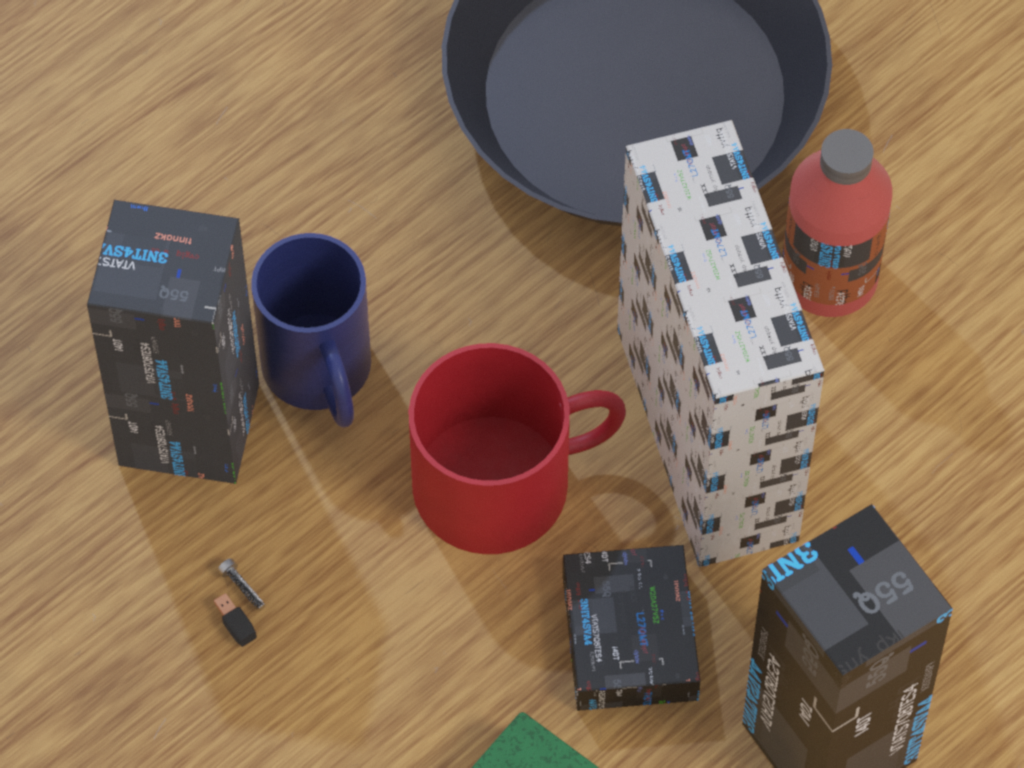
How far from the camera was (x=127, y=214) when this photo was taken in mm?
2134

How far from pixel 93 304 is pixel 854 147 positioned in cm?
45.0

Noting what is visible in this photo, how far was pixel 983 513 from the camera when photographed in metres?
2.26

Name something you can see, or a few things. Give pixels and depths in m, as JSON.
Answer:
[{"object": "bolt", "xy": [240, 582], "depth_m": 2.233}, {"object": "box", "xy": [845, 651], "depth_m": 1.995}]

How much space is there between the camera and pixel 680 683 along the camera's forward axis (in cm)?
218.2

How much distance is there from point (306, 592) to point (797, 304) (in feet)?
1.16

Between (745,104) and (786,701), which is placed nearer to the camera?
(786,701)

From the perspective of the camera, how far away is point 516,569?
2.25 m

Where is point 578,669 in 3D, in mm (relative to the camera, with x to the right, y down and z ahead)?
(38, 162, 2185)

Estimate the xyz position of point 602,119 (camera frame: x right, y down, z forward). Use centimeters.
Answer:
(5.6, -16.4, 238.9)

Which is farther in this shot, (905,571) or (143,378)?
(143,378)

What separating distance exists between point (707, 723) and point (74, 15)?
621mm

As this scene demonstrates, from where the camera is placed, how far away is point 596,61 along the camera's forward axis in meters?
2.41

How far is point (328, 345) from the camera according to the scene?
222.3 cm

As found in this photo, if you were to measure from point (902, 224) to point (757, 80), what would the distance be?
133mm

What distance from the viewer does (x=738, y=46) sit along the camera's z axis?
2.41 meters

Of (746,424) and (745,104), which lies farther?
(745,104)

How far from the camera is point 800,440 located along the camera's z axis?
2.14 m
